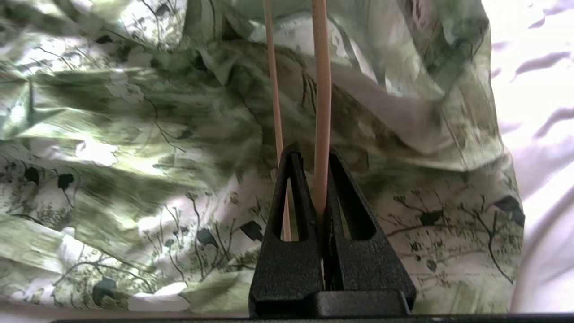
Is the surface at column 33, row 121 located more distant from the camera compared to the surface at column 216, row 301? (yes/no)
yes

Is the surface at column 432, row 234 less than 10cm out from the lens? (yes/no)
no

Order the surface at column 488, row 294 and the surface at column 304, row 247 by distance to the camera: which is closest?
the surface at column 304, row 247

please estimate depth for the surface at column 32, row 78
32.1cm

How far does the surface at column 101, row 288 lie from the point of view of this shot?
22.9cm

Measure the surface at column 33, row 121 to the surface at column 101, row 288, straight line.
19.4cm

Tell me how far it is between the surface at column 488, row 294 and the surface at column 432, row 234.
5.5cm

